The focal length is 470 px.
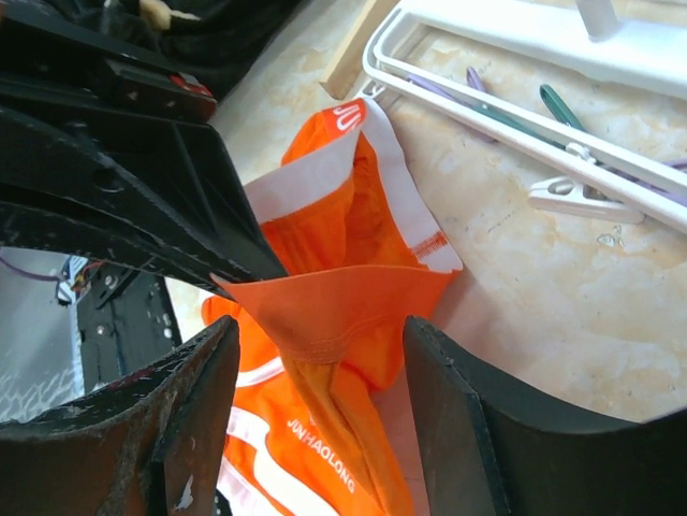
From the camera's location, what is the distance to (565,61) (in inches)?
9.87

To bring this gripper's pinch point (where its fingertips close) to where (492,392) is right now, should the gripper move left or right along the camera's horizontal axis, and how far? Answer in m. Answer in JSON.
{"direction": "right", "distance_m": 0.034}

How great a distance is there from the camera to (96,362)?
0.431 metres

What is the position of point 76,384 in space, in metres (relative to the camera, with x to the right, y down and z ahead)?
(-0.257, 0.121, 0.438)

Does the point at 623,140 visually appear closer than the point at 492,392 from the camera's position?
No

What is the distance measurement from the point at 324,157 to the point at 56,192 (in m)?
0.148

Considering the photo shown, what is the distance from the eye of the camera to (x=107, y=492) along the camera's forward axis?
0.059 m

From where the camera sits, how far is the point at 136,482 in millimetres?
68

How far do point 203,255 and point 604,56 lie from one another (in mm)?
210

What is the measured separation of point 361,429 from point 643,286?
0.142 metres

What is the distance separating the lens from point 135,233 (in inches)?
6.12

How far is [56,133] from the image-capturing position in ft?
0.407

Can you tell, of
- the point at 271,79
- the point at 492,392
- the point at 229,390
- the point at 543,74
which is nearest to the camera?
the point at 492,392

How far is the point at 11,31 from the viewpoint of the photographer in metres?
0.129

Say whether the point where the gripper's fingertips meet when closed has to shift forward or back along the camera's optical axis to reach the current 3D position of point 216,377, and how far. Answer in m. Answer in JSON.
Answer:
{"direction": "back", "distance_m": 0.034}

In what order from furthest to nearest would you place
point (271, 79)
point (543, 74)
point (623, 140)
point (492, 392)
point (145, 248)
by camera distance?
1. point (271, 79)
2. point (543, 74)
3. point (623, 140)
4. point (145, 248)
5. point (492, 392)

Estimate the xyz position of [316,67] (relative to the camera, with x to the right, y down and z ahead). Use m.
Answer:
(-0.026, -0.181, 0.440)

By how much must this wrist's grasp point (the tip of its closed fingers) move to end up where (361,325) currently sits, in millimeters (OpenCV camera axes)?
(13, 4, 29)

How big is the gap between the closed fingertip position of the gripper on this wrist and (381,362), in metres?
0.078

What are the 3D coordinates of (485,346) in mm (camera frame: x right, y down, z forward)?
(73, 46, 239)

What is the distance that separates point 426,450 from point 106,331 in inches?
16.35

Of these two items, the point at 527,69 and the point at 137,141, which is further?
the point at 527,69

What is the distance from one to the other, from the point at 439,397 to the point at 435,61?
306 mm

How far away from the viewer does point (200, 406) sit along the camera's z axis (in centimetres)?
10.0

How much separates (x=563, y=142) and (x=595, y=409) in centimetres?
12.4

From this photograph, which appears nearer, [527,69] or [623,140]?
[623,140]

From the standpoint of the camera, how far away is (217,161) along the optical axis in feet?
0.625
